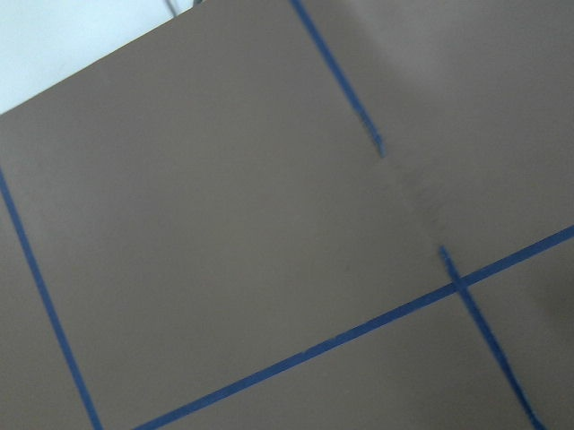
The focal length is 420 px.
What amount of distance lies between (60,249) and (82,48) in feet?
0.771

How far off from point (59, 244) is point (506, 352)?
1.511ft

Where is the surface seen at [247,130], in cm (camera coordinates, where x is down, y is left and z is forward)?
(-9.5, 3.9, 43.3)

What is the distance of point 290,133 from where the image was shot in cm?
42.8

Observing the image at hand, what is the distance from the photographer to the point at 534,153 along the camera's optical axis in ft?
1.308

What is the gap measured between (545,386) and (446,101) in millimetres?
282

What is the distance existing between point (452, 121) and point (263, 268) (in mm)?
234

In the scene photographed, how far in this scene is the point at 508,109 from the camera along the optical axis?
40.4 centimetres

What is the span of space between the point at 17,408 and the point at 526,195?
56.2cm

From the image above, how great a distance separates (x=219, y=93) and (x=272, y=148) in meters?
0.081

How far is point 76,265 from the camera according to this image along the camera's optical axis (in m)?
0.448

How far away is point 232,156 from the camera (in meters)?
0.433

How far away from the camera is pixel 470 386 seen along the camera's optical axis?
394 mm

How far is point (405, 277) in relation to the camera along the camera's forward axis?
0.407 metres

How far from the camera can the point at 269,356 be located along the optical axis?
41.9cm

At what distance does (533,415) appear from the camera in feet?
1.265

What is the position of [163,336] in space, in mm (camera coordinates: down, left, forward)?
(117, 126, 433)

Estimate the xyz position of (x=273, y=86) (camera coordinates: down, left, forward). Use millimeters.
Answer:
(-140, 13, 432)
